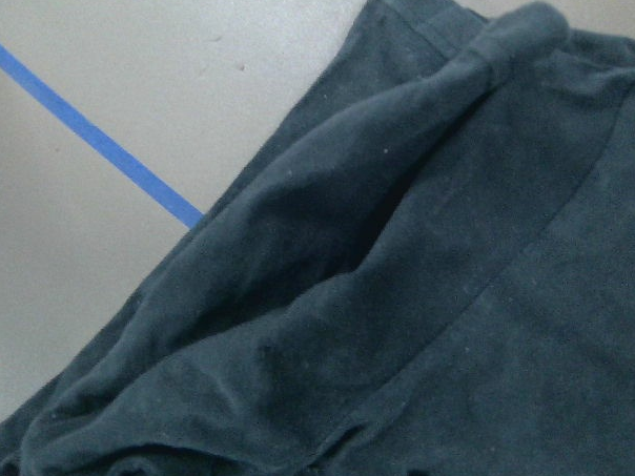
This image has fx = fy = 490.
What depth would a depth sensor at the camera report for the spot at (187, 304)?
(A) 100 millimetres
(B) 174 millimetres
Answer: B
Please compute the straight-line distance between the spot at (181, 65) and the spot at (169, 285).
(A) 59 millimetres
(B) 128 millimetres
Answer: B
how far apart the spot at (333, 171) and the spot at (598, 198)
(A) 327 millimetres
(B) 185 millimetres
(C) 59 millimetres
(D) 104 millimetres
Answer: D
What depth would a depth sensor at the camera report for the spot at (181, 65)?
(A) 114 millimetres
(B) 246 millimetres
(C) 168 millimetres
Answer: B
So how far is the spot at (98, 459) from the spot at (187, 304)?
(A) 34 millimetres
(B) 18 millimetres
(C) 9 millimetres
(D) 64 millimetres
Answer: D
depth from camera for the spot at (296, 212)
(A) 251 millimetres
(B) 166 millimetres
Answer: B
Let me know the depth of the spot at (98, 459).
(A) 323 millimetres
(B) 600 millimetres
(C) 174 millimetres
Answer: C
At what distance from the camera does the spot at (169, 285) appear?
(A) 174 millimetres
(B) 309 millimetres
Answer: A
